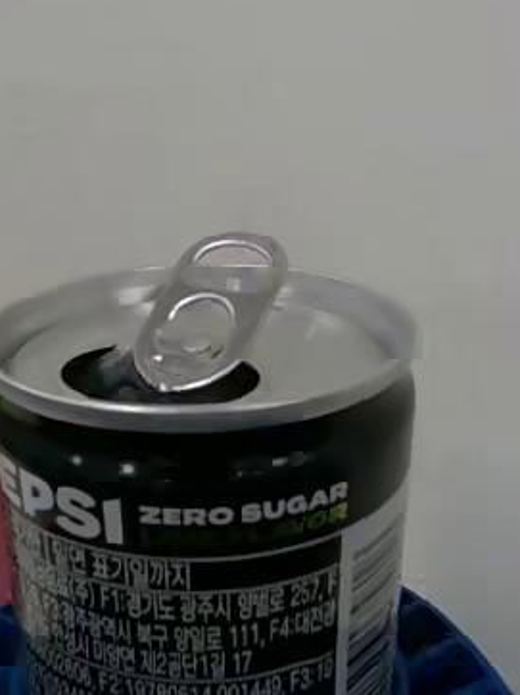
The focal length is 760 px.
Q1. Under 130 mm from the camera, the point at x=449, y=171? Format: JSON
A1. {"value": false}

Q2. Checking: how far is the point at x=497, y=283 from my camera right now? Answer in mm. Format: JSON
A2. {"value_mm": 215}

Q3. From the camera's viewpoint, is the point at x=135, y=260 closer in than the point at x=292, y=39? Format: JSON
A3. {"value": false}

